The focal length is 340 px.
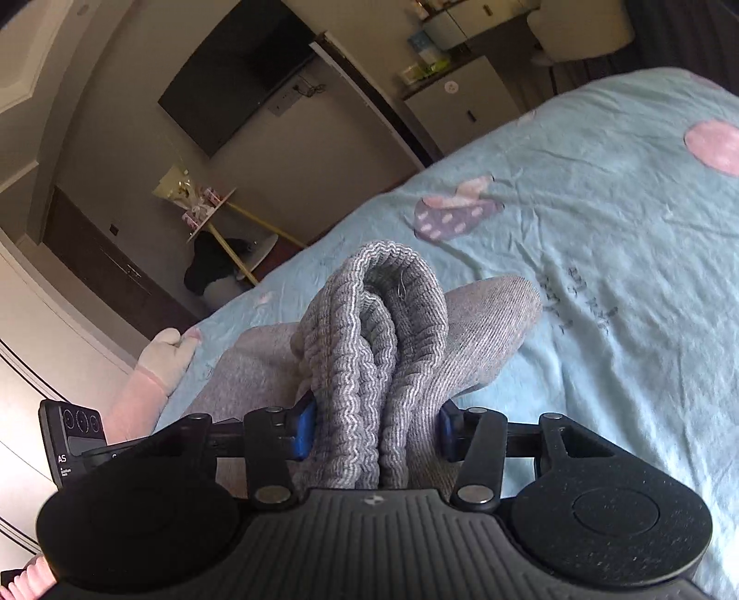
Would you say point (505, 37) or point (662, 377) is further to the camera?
point (505, 37)

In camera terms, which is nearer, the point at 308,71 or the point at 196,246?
the point at 308,71

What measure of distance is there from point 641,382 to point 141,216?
2.918m

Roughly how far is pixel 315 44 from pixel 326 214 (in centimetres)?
108.3

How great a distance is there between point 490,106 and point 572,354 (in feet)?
4.316

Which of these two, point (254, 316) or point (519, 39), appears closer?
point (254, 316)

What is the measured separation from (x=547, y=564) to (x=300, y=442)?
7.6 cm

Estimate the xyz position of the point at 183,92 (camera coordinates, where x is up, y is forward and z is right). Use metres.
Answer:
(1.280, 1.484, -1.112)

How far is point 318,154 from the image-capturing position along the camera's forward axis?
183.3 cm

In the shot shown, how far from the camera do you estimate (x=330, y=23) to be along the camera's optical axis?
4.059ft

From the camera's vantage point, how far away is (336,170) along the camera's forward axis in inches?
74.49

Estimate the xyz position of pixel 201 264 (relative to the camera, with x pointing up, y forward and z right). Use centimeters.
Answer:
(32.2, 215.5, -118.8)

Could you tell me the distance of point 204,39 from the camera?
50.07 inches

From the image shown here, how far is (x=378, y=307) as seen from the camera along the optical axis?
134 millimetres

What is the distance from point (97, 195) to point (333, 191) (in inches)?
80.14

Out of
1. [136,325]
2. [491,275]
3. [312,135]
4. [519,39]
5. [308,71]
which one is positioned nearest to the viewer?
[491,275]

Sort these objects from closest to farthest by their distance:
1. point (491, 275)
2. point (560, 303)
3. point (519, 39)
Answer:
point (560, 303), point (491, 275), point (519, 39)

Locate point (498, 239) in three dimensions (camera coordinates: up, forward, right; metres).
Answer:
(0.076, 0.345, 0.132)

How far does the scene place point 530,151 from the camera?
15.68 inches

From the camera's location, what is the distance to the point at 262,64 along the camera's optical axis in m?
1.400

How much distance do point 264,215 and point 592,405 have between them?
88.23 inches

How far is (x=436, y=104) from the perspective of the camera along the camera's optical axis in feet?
3.927

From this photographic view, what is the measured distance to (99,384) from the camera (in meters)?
1.431
